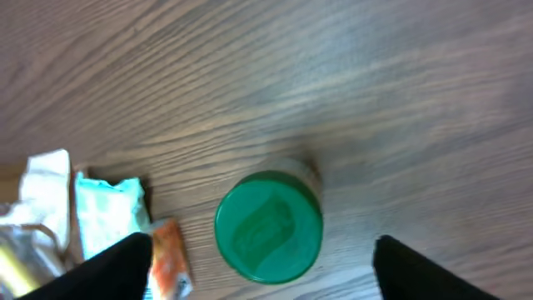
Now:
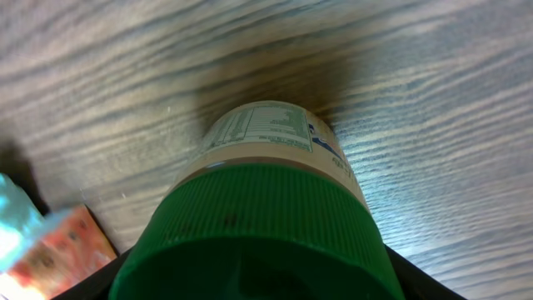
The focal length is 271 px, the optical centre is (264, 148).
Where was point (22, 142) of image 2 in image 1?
[152, 177]
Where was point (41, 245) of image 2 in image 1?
[154, 233]
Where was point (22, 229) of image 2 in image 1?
[140, 226]
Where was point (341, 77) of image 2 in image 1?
[327, 155]
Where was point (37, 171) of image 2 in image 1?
[154, 194]
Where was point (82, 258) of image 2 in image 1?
[171, 247]
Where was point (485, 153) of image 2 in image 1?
[409, 203]
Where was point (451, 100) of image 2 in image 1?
[385, 171]
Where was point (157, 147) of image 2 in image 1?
[226, 185]
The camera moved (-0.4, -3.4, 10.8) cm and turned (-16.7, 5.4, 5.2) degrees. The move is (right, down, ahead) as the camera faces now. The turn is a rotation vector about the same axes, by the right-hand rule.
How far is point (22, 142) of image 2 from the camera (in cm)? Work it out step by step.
Same point in image 1: (152, 177)
Lens distortion: small
Without the rotation = (152, 177) rotated by (16.7, -5.4, -5.2) degrees = (120, 109)
Disparity in x = 120 − 22 = 98 px
Pixels from centre = 120 − 264 = -144 px
Depth = (focal length × move right − pixels from centre × move ahead) / disparity = (271 × (-0.4) − (-144) × 10.8) / 98 = (-108.4 − (-1555.2)) / 98 = 1446.8 / 98 = 14.8 cm
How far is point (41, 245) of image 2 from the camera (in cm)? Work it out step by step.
Same point in image 1: (154, 233)
Lens distortion: small
Without the rotation = (154, 233) rotated by (16.7, -5.4, -5.2) degrees = (134, 164)
Disparity in x = 134 − 41 = 93 px
Pixels from centre = 134 − 264 = -130 px
Depth = (focal length × move right − pixels from centre × move ahead) / disparity = (271 × (-0.4) − (-130) × 10.8) / 93 = (-108.4 − (-1404)) / 93 = 1295.6 / 93 = 13.9 cm
